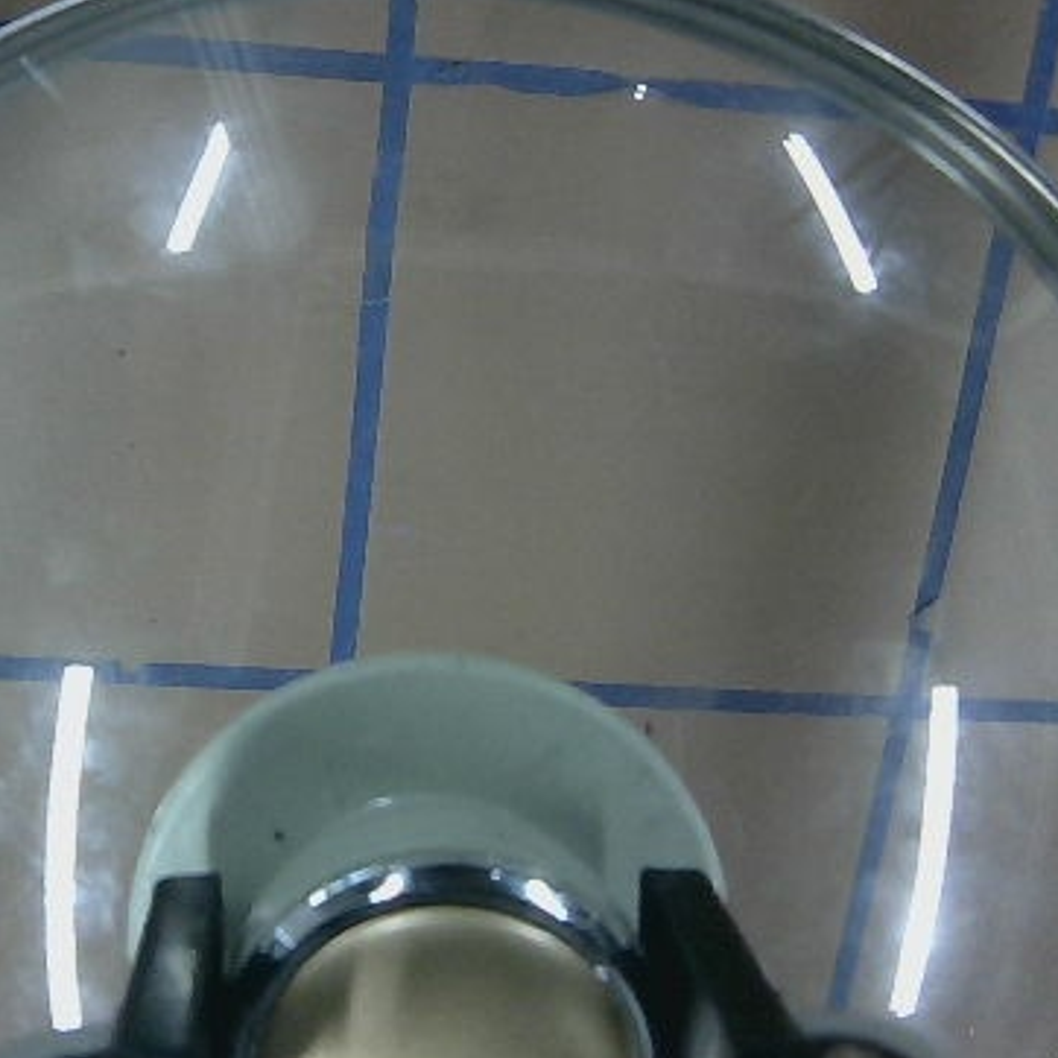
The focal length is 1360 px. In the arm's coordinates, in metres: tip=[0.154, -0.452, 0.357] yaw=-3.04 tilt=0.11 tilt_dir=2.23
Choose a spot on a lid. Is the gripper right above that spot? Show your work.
Lid: pixel (539, 305)
Spot straight below the gripper: (427, 948)
Offset right in the picture ≈ 0.089 m
Offset up in the picture ≈ 0.039 m
Picture right, in the arm's axes = (cos(yaw), sin(yaw)) = (cos(-3.04), sin(-3.04)) = (-0.995, -0.101)
Picture up, in the arm's axes = (-sin(yaw), cos(yaw)) = (0.101, -0.995)
Move = offset right × picture right + offset up × picture up = 0.089 × (-0.995, -0.101) + 0.039 × (0.101, -0.995) = (-0.085, -0.048) m
Target = tip + move = (0.154, -0.452) + (-0.085, -0.048) = (0.069, -0.500) m
Length of the move = √((-0.085)² + (-0.048)²) = 0.098 m
Lined up (within 0.02 m)? 0.098 ≥ 0.02, so no
